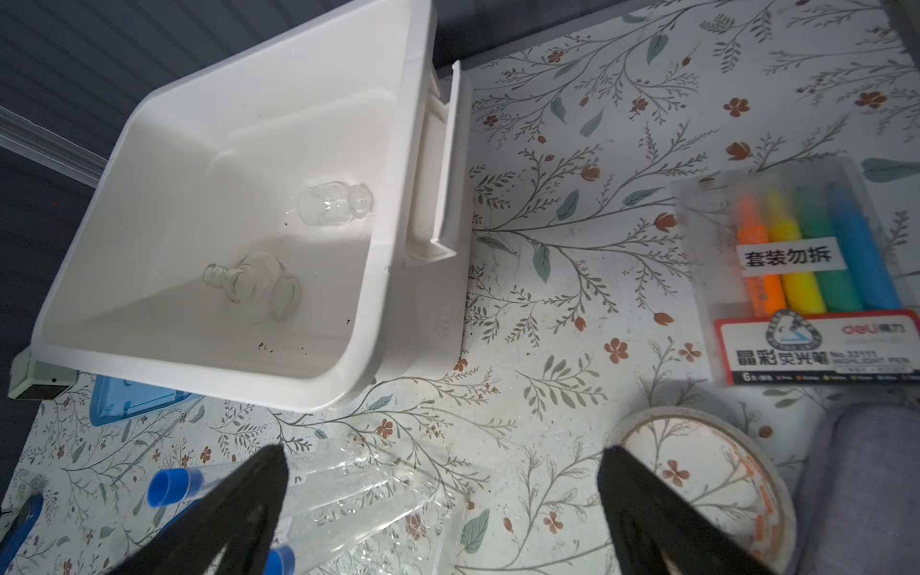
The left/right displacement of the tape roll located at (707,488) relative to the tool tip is 16.9 centimeters right.
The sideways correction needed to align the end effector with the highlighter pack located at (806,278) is 23.0 centimeters right.
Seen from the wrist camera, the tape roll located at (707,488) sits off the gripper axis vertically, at 11.4 centimeters down.
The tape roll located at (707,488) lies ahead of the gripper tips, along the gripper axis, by 6.3 centimeters.
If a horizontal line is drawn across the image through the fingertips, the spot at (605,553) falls below it.
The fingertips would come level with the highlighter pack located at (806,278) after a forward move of 11.6 centimeters.
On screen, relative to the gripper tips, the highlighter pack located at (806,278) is higher.
